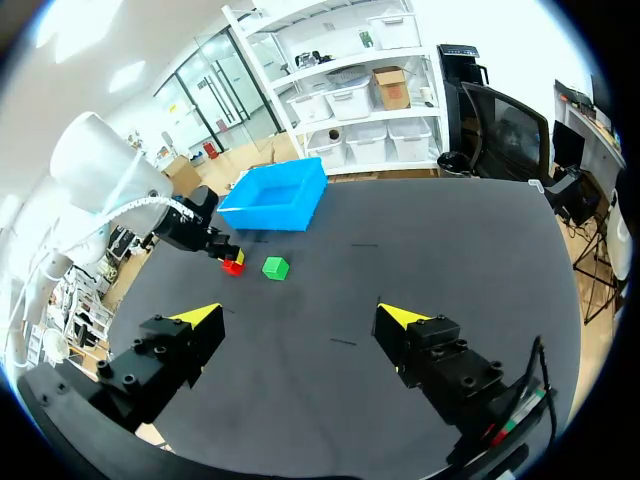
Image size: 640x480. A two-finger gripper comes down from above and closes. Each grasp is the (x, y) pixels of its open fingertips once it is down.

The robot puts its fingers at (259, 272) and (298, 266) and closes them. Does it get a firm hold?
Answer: Yes

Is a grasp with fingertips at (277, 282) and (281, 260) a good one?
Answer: Yes

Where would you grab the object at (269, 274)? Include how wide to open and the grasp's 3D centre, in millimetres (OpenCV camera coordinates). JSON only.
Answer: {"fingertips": [[258, 272], [299, 270]], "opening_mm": 83, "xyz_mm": [-55, 66, 364]}

